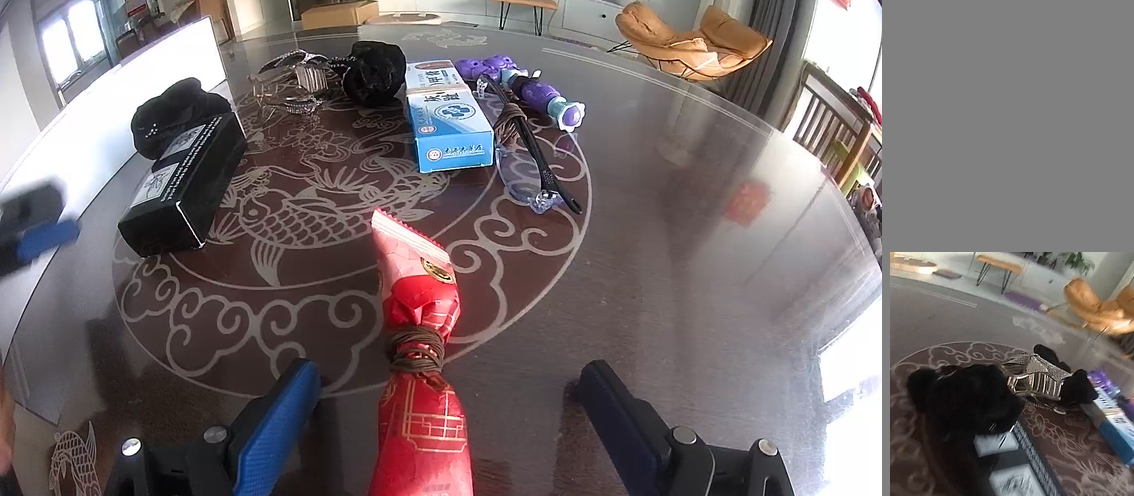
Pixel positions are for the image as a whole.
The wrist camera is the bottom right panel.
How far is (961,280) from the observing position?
2.359 meters

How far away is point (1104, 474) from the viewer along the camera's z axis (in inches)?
8.27

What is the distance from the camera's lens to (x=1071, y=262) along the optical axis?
101.61 inches

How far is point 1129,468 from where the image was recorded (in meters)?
0.233

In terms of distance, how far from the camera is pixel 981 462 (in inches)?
5.60

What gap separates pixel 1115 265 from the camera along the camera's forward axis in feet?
8.412

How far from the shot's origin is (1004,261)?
2480 millimetres

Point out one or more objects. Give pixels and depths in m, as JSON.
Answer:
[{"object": "black furry pouch", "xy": [967, 401], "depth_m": 0.160}]

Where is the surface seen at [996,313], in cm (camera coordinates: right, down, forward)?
(-2.9, -11.3, 43.7)

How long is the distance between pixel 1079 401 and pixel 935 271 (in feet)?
8.251

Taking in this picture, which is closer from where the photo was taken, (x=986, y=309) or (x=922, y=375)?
(x=922, y=375)

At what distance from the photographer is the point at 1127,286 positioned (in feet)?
7.522

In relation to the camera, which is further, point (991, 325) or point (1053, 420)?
point (991, 325)

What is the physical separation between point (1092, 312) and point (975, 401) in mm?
1861

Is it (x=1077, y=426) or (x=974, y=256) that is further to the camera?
(x=974, y=256)

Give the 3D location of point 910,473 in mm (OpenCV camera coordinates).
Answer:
(-70, 64, 144)

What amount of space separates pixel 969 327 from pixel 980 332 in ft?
0.056

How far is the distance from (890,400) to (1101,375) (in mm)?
283
